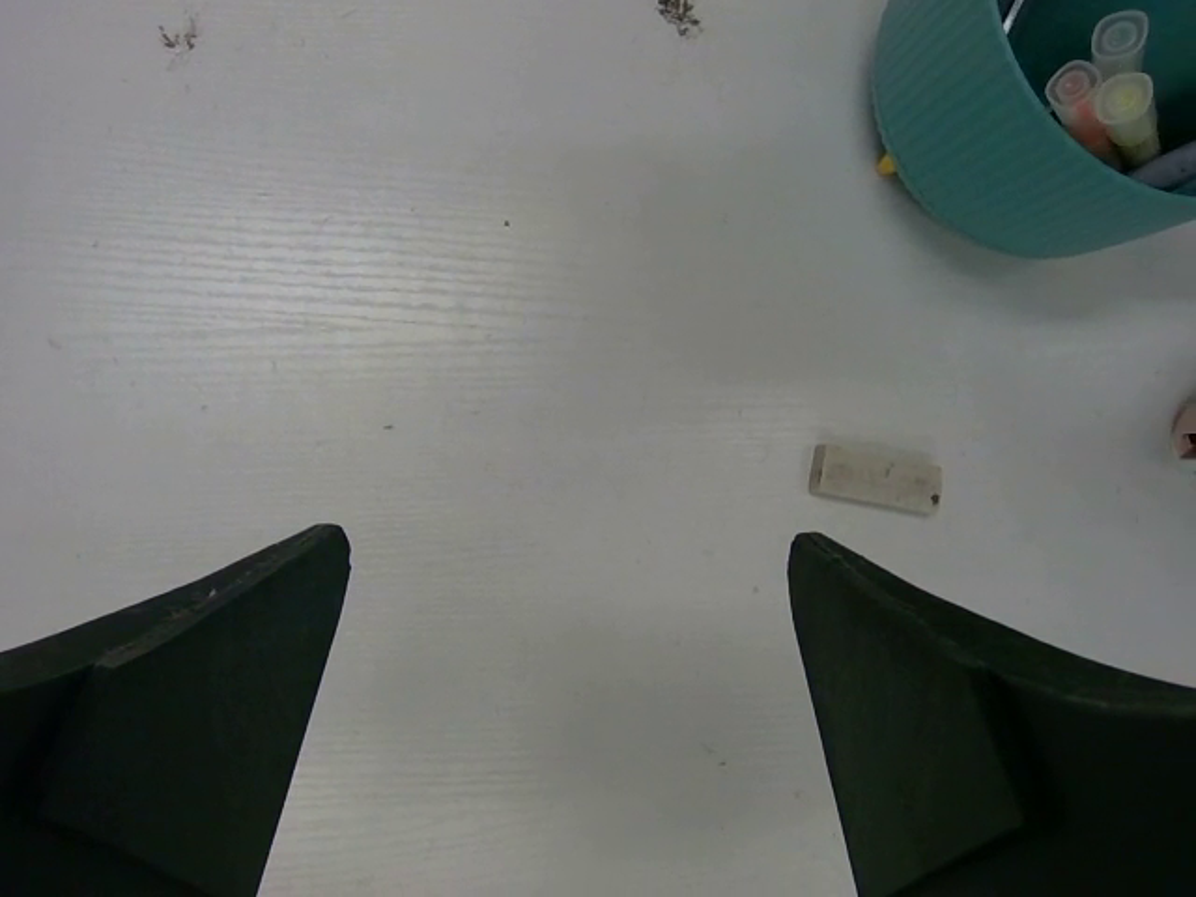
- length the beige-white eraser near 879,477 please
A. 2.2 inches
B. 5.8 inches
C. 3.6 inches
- A.
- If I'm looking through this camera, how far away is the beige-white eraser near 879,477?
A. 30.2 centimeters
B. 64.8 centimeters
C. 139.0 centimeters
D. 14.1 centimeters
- A.
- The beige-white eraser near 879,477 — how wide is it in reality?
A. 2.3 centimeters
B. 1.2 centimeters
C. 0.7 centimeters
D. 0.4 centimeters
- A.
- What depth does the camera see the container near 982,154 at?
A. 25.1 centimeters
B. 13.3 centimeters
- A.
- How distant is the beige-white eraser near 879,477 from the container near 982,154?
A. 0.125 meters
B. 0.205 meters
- A.
